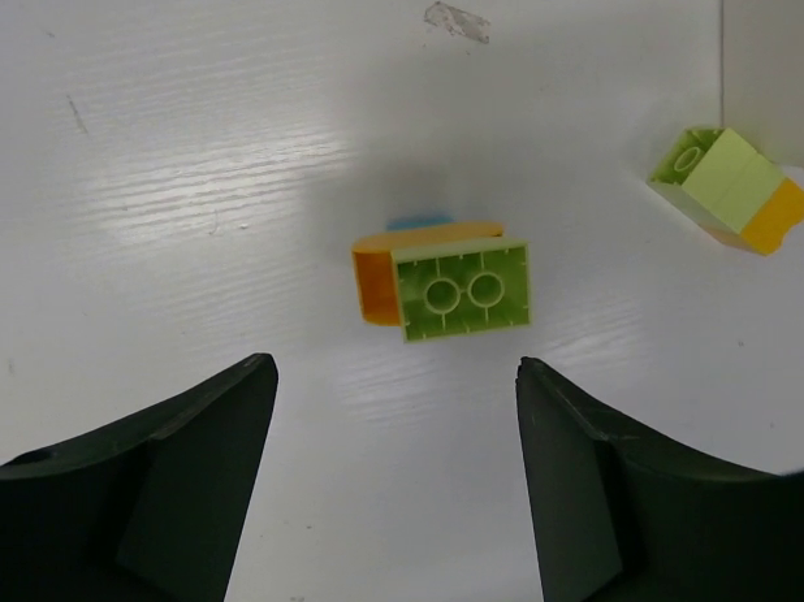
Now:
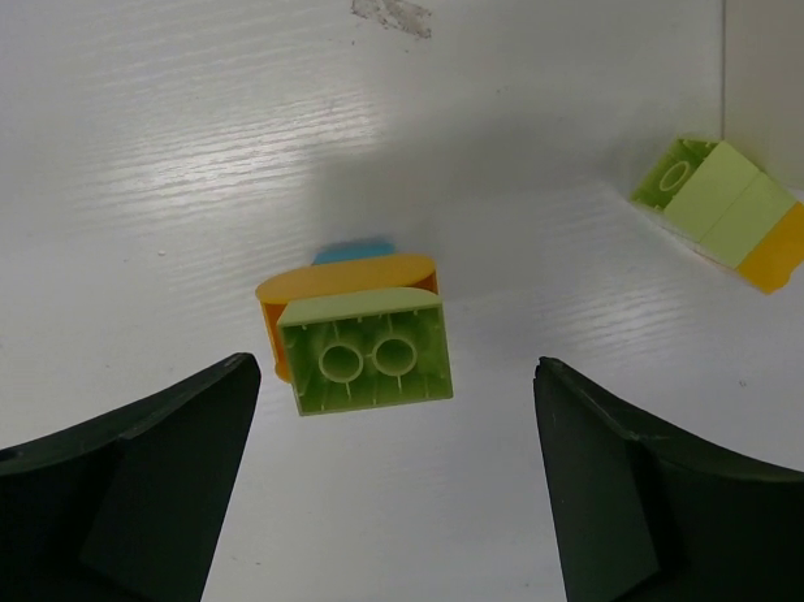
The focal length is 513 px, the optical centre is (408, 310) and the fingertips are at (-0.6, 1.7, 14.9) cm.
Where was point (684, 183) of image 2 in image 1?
[697, 164]
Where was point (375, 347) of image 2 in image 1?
[470, 282]
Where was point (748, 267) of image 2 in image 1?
[749, 232]
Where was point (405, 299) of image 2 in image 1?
[496, 241]
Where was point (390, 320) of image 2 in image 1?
[482, 259]
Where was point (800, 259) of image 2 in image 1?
[789, 226]
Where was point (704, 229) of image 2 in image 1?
[714, 200]
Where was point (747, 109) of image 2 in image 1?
[744, 104]
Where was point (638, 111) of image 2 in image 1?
[654, 107]
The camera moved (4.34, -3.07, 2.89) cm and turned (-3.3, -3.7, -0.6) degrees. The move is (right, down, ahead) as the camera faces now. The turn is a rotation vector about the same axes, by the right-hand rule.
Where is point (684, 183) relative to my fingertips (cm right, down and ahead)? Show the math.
Match in image 1: (697, 164)
Lens distortion: small
Corrected for the turn = (697, 164) rotated by (3.3, 3.7, 0.6) degrees = (750, 128)
Shift in x = 750 - 684 = 66 px
Pixels from centre = 750 - 408 = 342 px
Depth = (focal length · move right - pixels from centre · move ahead) / shift = (513 · 4.34 - 342 · 2.89) / 66 = (2226.42 - 988.38) / 66 = 1238.04 / 66 = 18.8 cm
Right of the camera ≈ 10.3 cm
Down from the camera ≈ -4.7 cm
Offset = (right, down, depth) - fingertips = (10.3, -4.7, 18.8) - (-0.6, 1.7, 14.9) = (10.9, -6.4, 3.9) cm
Between the fingers? no
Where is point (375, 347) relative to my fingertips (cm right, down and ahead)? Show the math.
Match in image 1: (470, 282)
Lens distortion: small
Corrected for the turn = (470, 282) rotated by (3.3, 3.7, 0.6) degrees = (505, 253)
Shift in x = 505 - 375 = 130 px
Pixels from centre = 505 - 408 = 97 px
Depth = (focal length · move right - pixels from centre · move ahead) / shift = (513 · 4.34 - 97 · 2.89) / 130 = (2226.42 - 280.33) / 130 = 1946.09 / 130 = 15.0 cm
Right of the camera = (x - centre x) · depth / focal length = (375 - 408) · 15.0 / 513 = -1.0 cm
Down from the camera = (y - centre y) · depth / focal length = (347 - 310) · 15.0 / 513 = 1.1 cm
Offset = (right, down, depth) - fingertips = (-1.0, 1.1, 15.0) - (-0.6, 1.7, 14.9) = (-0.4, -0.6, 0.1) cm
Between the fingers? yes
